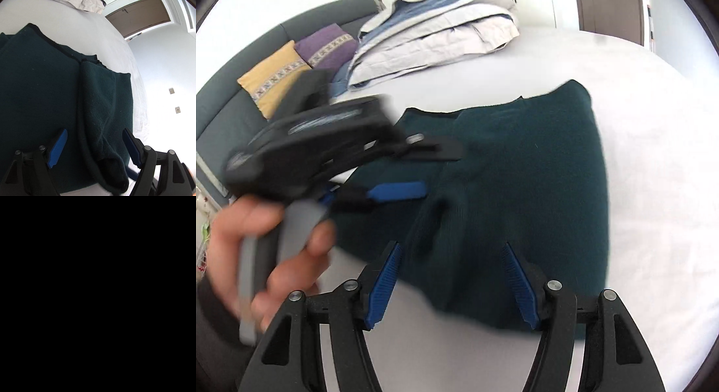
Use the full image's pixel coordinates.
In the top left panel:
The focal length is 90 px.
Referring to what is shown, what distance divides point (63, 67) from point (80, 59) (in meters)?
0.062

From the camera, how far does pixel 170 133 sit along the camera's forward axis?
1.047 m

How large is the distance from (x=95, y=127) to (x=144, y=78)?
6.341 ft

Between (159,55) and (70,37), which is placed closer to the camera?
(70,37)

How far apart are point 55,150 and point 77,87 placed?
10.3 cm

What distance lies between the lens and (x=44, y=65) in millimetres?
116

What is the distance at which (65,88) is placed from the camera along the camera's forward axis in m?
0.135

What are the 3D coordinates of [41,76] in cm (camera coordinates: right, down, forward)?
(-7.9, -3.2, 10.9)

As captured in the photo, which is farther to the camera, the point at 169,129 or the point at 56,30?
the point at 169,129

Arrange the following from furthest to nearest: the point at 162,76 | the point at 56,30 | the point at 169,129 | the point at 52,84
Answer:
1. the point at 162,76
2. the point at 169,129
3. the point at 56,30
4. the point at 52,84

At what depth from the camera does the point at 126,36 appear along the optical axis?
7.555ft

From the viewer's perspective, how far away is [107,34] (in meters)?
0.470

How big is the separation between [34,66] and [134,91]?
478 millimetres

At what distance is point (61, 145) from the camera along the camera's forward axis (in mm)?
84

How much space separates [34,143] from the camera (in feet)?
0.262

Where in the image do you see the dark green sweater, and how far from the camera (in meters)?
(37,96), 0.099 meters

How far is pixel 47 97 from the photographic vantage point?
0.111 meters

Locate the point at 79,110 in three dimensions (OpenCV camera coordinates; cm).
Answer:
(-2.6, 1.8, 13.1)
